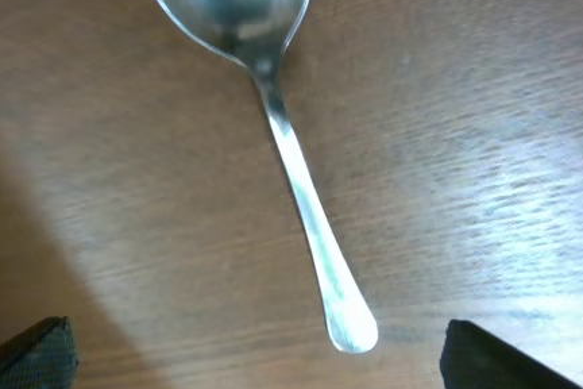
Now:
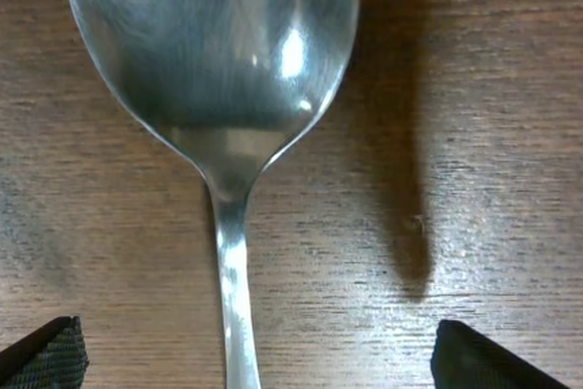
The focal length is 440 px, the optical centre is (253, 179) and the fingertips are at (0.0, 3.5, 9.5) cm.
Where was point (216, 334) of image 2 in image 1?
[289, 196]
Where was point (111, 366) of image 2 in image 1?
[221, 242]
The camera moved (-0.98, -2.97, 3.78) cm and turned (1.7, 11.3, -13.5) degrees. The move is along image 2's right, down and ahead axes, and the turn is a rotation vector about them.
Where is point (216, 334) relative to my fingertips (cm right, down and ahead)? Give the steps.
In image 1: (289, 196)
Lens distortion: small
With the camera's turn undone = (289, 196) rotated by (-1.7, -11.3, 13.5) degrees = (196, 207)
Parallax in y = 207 - 334 = -127 px
Pixels from centre = 207 - 179 = 28 px
Depth = (focal length × move down - pixels from centre × move ahead) / parallax = (440 × (-2.97) - 28 × 3.78) / (-127) = (-1306.8 - 105.84) / (-127) = -1412.64 / (-127) = 11.1 cm
Right of the camera = (x - centre x) × depth / focal length = (216 - 253) × 11.1 / 440 = -0.9 cm
Down from the camera = (y - centre y) × depth / focal length = (334 - 179) × 11.1 / 440 = 3.9 cm
From the fingertips = (right, down, depth) - fingertips = (-0.9, 3.9, 11.1) - (0.0, 3.5, 9.5) = (-0.9, 0.4, 1.6) cm
If I closed now, would that point be between the fingertips? maybe
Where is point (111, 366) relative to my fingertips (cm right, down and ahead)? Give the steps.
In image 1: (221, 242)
Lens distortion: small
With the camera's turn undone = (221, 242) rotated by (-1.7, -11.3, 13.5) degrees = (115, 238)
Parallax in y = 238 - 366 = -128 px
Pixels from centre = 238 - 179 = 59 px
Depth = (focal length × move down - pixels from centre × move ahead) / parallax = (440 × (-2.97) - 59 × 3.78) / (-128) = (-1306.8 - 223.02) / (-128) = -1529.82 / (-128) = 12.0 cm
Right of the camera = (x - centre x) × depth / focal length = (111 - 253) × 12.0 / 440 = -3.9 cm
Down from the camera = (y - centre y) × depth / focal length = (366 - 179) × 12.0 / 440 = 5.1 cm
From the fingertips = (right, down, depth) - fingertips = (-3.9, 5.1, 12.0) - (0.0, 3.5, 9.5) = (-3.9, 1.6, 2.5) cm
If I closed now, would that point be between the fingertips? no
